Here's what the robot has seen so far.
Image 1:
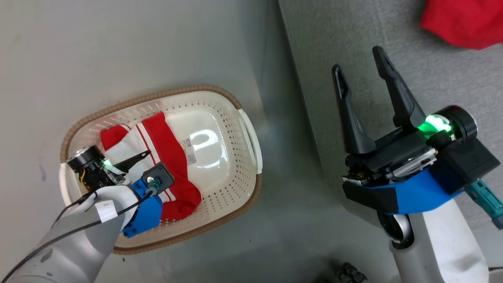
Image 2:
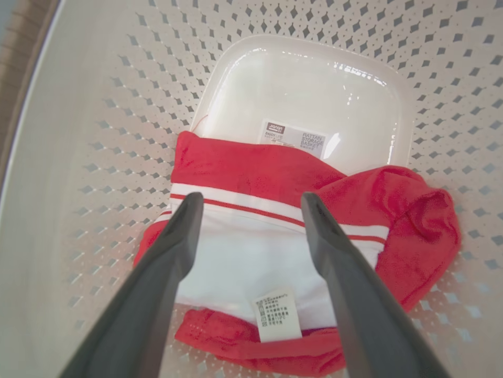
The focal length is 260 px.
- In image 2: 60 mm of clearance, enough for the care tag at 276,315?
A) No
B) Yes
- B
